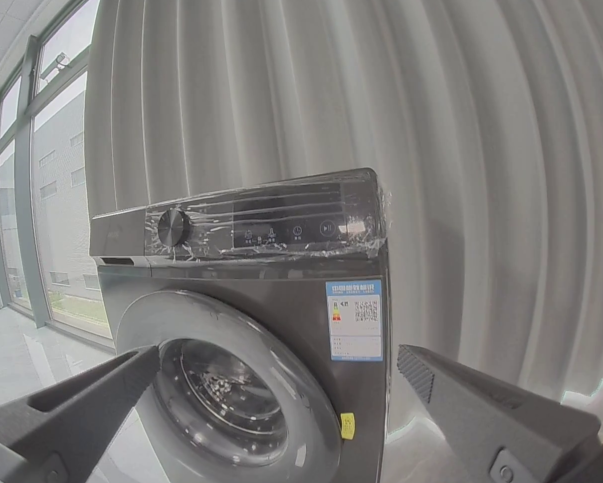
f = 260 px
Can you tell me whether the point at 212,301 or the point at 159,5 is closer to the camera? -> point at 212,301
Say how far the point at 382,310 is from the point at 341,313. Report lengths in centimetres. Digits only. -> 5.0
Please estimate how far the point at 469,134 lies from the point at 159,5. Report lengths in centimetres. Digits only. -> 128.2
